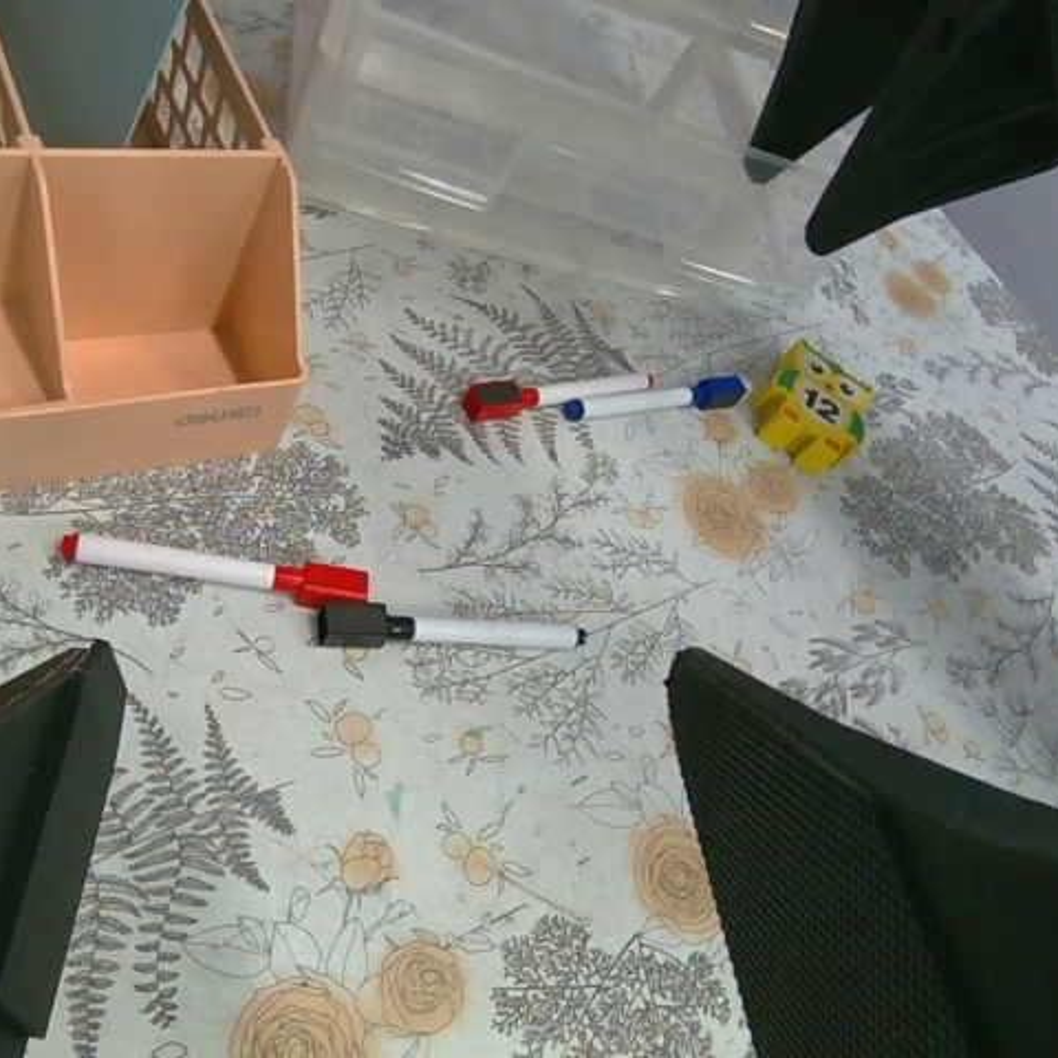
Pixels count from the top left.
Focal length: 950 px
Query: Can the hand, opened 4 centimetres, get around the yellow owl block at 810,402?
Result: No
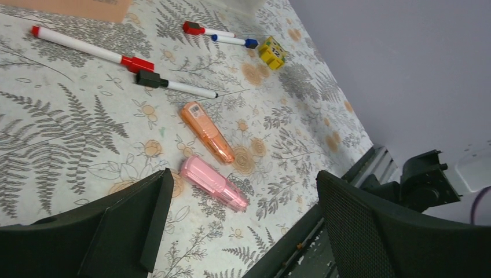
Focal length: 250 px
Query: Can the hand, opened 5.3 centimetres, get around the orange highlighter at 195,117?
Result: Yes
